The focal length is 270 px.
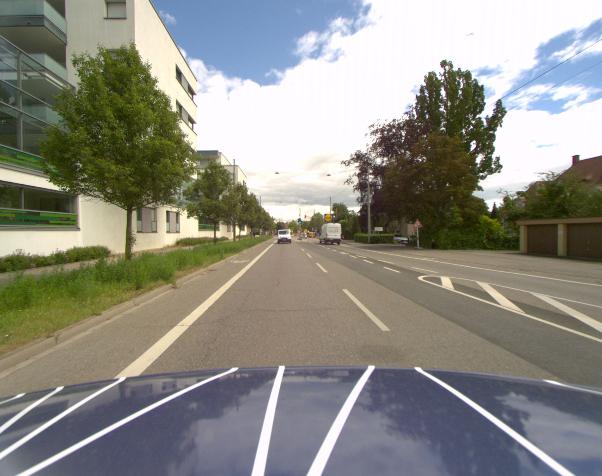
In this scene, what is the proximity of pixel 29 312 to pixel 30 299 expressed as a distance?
32 centimetres

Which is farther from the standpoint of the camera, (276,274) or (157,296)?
(276,274)

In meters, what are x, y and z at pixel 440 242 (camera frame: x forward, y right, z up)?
(24.55, 12.24, -0.35)

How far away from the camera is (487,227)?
24681 mm

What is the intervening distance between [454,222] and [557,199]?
7902mm

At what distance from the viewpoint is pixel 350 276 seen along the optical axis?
35.2ft

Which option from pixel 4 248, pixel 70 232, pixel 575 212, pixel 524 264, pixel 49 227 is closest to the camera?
pixel 4 248

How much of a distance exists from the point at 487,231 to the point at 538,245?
4.21m

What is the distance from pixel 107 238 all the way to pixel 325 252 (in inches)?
667

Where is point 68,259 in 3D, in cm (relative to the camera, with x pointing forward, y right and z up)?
(1217, -1143, -107)

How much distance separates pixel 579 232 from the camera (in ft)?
59.2

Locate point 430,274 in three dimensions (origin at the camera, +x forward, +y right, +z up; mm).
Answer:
(12407, 5719, -1601)

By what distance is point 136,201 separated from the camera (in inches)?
321

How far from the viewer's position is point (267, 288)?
7967 millimetres

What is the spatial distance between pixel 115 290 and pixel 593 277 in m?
17.7

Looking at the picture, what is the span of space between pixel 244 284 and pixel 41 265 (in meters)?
9.79

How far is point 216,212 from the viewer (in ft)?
60.4

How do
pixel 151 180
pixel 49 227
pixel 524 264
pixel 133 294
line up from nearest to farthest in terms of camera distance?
pixel 133 294 < pixel 151 180 < pixel 49 227 < pixel 524 264

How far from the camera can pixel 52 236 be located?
512 inches

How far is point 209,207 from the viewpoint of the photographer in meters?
17.9

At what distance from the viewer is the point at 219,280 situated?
9.57 metres

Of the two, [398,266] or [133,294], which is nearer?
[133,294]
